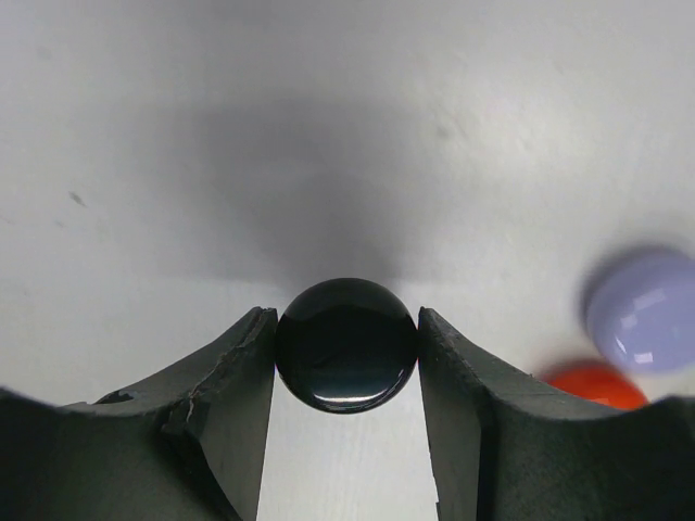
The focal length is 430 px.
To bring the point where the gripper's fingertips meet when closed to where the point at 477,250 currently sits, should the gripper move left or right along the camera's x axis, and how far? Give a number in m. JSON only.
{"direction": "right", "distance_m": 0.049}

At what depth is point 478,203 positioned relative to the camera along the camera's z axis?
0.155 m

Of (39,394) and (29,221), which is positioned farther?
(39,394)

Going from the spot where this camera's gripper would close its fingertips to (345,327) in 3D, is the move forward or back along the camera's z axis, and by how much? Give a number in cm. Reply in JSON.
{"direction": "back", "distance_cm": 2.0}

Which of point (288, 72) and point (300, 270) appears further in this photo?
point (300, 270)

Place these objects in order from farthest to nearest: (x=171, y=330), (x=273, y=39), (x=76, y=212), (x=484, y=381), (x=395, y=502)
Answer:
(x=395, y=502), (x=171, y=330), (x=76, y=212), (x=273, y=39), (x=484, y=381)

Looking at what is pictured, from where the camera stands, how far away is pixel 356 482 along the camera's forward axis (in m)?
0.216

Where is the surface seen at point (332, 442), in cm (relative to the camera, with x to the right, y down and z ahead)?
(-0.7, 8.6, 20.5)

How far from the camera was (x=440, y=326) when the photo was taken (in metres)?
0.121

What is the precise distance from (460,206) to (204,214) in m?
0.094

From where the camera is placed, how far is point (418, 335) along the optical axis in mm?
136

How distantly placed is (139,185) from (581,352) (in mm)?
190

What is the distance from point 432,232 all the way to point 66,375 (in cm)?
17.2

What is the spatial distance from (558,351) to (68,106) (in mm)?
209

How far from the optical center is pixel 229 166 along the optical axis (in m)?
0.150

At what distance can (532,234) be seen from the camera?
160mm

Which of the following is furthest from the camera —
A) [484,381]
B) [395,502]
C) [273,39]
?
[395,502]

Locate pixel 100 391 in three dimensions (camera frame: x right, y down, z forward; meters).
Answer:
(-0.113, 0.058, 0.192)

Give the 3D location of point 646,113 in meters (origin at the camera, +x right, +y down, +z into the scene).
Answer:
(0.101, -0.051, 0.142)

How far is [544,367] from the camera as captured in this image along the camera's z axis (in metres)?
0.185

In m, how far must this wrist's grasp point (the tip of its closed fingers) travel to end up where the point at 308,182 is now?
0.049

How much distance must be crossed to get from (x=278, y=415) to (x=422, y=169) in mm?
128

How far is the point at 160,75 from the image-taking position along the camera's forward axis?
138 millimetres

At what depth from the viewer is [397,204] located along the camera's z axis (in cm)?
15.5

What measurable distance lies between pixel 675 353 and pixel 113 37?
8.87 inches

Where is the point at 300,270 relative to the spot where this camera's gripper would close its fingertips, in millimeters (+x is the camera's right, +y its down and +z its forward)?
(-19, -16, 17)

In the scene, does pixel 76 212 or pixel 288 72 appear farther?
pixel 76 212
